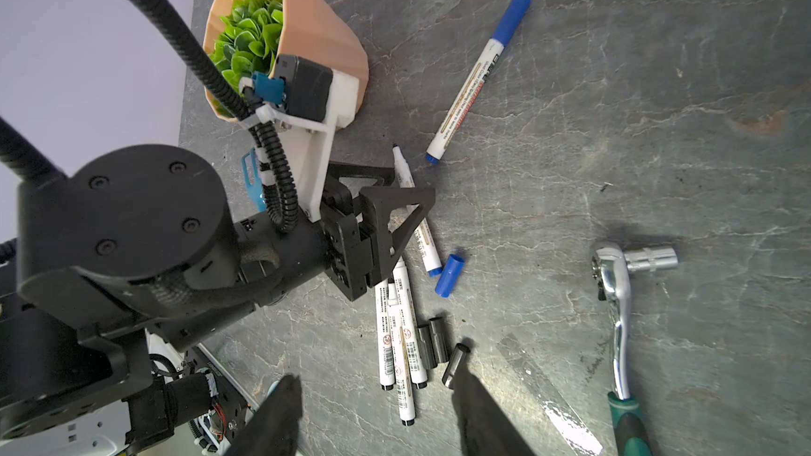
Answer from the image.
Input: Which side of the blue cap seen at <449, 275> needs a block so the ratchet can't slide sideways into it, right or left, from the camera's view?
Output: right
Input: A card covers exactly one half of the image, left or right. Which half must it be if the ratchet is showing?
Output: left
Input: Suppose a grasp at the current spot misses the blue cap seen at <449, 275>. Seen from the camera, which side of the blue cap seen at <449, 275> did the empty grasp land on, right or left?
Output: left
